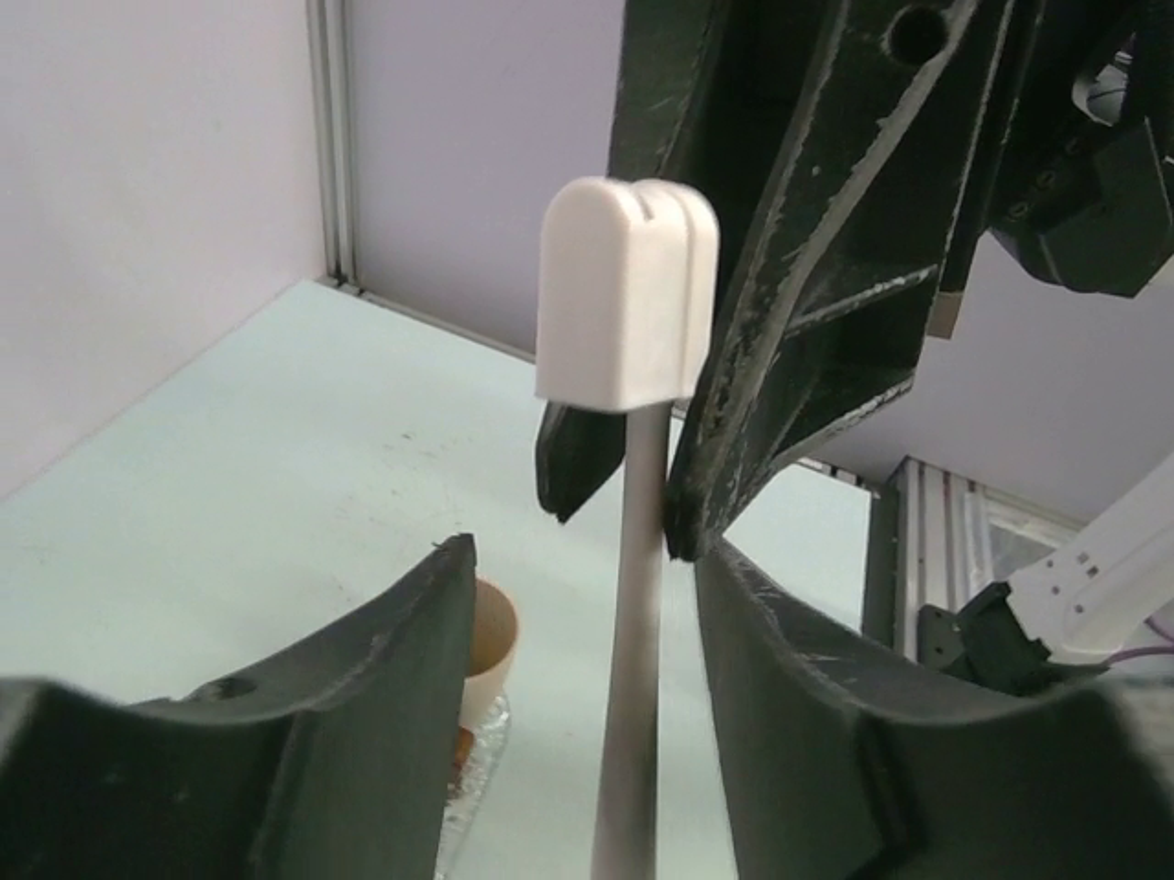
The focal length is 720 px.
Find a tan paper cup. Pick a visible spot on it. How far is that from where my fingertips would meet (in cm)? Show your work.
Where the fingertips would meet: pixel (584, 531), depth ≈ 14.9 cm
Tan paper cup: pixel (496, 615), depth ≈ 47.3 cm
Ahead = object depth - fingertip depth = 47.3 - 14.9 = 32.4 cm
Right of the fingertips ≈ -6.2 cm
Down from the fingertips ≈ 9.4 cm
Distance = √(ahead² + right² + down²) = √(32.4² + (-6.2)² + 9.4²) = 34.3 cm
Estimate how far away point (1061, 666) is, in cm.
47.8
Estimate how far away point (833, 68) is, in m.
0.10
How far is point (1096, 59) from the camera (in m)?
0.18
